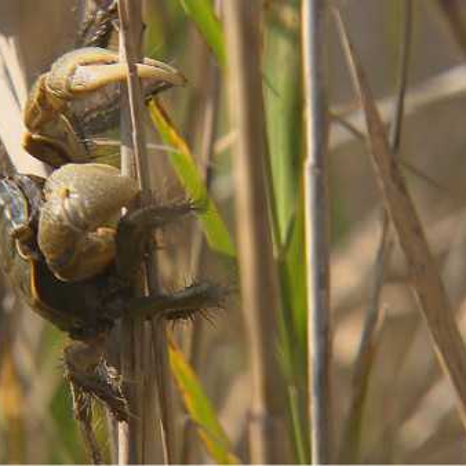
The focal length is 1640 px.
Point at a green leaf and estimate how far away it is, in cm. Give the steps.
Location: (193, 182)
Edges: (153, 99), (230, 257)
Size in the image = √((230 - 153)² + (257 - 99)²) = 176 px
True size ≈ 2.8 cm
Depth = focal length × true size / size in the image = 1640 × 2.8 / 176 = 26.1 cm
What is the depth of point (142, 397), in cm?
24.3
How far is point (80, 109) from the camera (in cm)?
25.6
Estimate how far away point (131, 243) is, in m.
0.237
